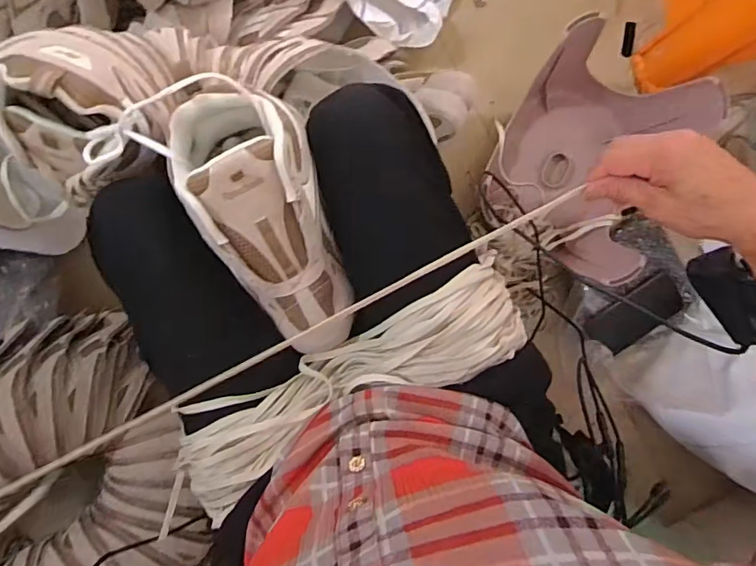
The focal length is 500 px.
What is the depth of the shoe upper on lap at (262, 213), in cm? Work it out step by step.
Opposite edges: (219, 92), (296, 349)
Real size ≈ 24.5 cm
Apparent size = sqrt((296 - 219)^2 + (349 - 92)^2) = 268 px
Distance = focal length * real size / apparent size = 500 * 24.5 / 268 = 45.7 cm
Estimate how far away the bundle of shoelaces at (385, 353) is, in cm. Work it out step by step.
Opposite edges: (178, 468), (505, 282)
Real size ≈ 35.8 cm
Apparent size = sqrt((505 - 178)^2 + (468 - 282)^2) = 376 px
Distance = focal length * real size / apparent size = 500 * 35.8 / 376 = 47.6 cm
